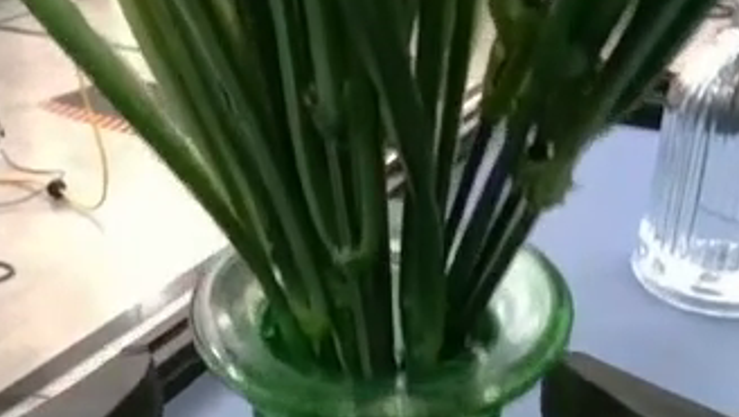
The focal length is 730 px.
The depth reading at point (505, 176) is three inches.
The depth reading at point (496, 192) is three inches.
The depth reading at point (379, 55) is three inches.
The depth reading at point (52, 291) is seventy-three inches.
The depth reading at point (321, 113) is three inches.
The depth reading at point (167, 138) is three inches.
